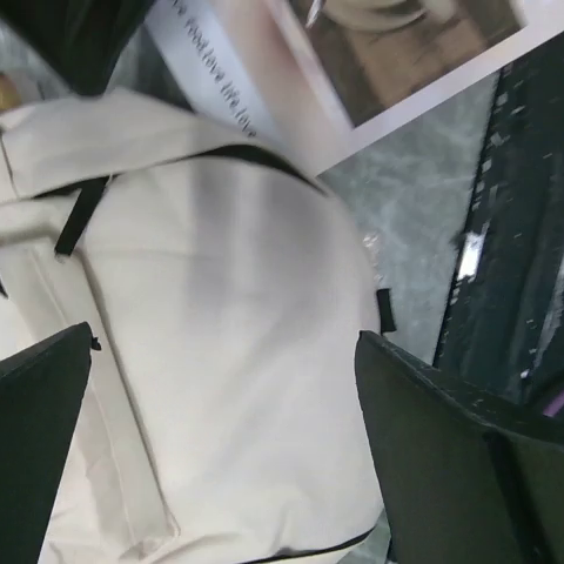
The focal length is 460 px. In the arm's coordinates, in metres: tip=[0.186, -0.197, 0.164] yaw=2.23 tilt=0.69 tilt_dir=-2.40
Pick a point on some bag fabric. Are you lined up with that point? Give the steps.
Bag fabric: at (216, 275)
Where the gripper would land if lowered straight down: (244, 279)
Gap right in the image ≈ -0.016 m
Gap up in the image ≈ 0.002 m
Image right, in the arm's axes = (cos(yaw), sin(yaw)) = (cos(2.23), sin(2.23)) = (-0.612, 0.790)
Image up, in the arm's axes = (-sin(yaw), cos(yaw)) = (-0.790, -0.612)
Move = gap right × image right + gap up × image up = -0.016 × (-0.612, 0.790) + 0.002 × (-0.790, -0.612) = (0.008, -0.014) m
New position = tip + move = (0.186, -0.197) + (0.008, -0.014) = (0.194, -0.211) m
Distance to move = √(0.008² + (-0.014)²) = 0.016 m
Lined up (within 0.02 m)? 0.016 < 0.02, so yes
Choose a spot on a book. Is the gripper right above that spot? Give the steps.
Book: at (319, 76)
Where the gripper would land if lowered straight down: (244, 279)
Gap right in the image ≈ 0.037 m
Gap up in the image ≈ 0.107 m
Image right, in the arm's axes = (cos(yaw), sin(yaw)) = (cos(2.23), sin(2.23)) = (-0.612, 0.790)
Image up, in the arm's axes = (-sin(yaw), cos(yaw)) = (-0.790, -0.612)
Move = gap right × image right + gap up × image up = 0.037 × (-0.612, 0.790) + 0.107 × (-0.790, -0.612) = (-0.107, -0.036) m
New position = tip + move = (0.186, -0.197) + (-0.107, -0.036) = (0.079, -0.233) m
Distance to move = √((-0.107)² + (-0.036)²) = 0.113 m
Lined up (within 0.02 m)? 0.113 ≥ 0.02, so no
